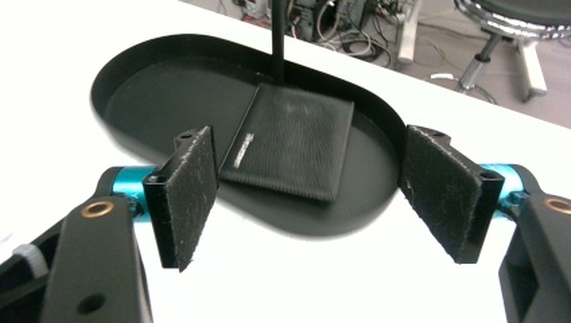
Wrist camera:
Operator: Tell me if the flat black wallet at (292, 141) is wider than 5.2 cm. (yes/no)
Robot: yes
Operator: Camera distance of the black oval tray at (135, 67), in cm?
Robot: Close to 30.9 cm.
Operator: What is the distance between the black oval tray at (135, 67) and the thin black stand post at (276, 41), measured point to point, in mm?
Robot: roughly 158 mm
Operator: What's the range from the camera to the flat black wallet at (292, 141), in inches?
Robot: The flat black wallet at (292, 141) sits about 9.6 in away.
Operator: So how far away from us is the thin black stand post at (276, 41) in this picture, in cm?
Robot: It's roughly 26.4 cm from the lens.
